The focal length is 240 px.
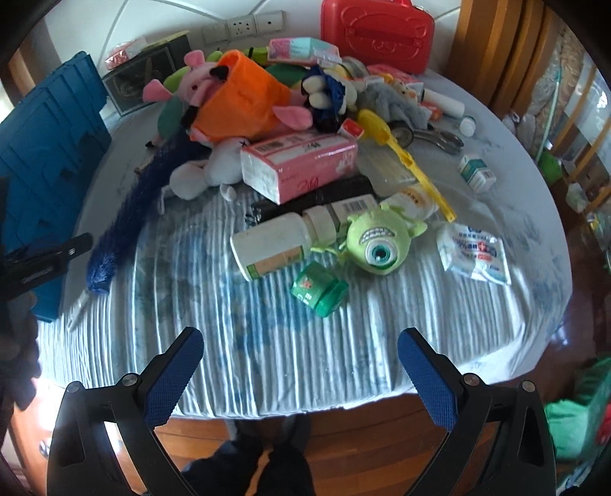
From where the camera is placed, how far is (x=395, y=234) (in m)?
0.201

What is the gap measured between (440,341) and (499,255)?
13.1 centimetres

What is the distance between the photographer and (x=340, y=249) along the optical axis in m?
0.230

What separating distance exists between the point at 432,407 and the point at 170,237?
0.310 m

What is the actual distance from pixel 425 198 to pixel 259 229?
0.182 metres

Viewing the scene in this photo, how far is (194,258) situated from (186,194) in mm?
85

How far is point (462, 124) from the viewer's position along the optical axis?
0.314 metres

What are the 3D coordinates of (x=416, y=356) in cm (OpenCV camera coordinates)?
(5.0, 4.3, 8.7)

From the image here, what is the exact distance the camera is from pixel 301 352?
0.207 m

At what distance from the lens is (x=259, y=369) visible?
0.201m

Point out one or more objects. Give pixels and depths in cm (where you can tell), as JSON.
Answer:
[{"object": "green jar", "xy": [318, 289], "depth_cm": 20.4}, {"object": "pink tissue pack", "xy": [301, 166], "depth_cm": 21.8}, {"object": "green one-eyed plush", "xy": [375, 242], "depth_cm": 20.2}, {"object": "red case", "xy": [375, 33]}, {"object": "white bottle", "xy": [273, 244], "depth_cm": 20.8}, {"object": "white sachet", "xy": [473, 251], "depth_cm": 21.8}]

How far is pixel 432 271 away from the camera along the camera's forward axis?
8.91 inches

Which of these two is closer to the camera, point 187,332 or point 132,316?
point 187,332

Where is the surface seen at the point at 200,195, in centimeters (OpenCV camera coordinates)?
(-13.7, -8.3, 28.9)

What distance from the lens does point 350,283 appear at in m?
0.234

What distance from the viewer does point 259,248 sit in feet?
0.677

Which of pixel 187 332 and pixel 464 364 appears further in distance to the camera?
pixel 464 364
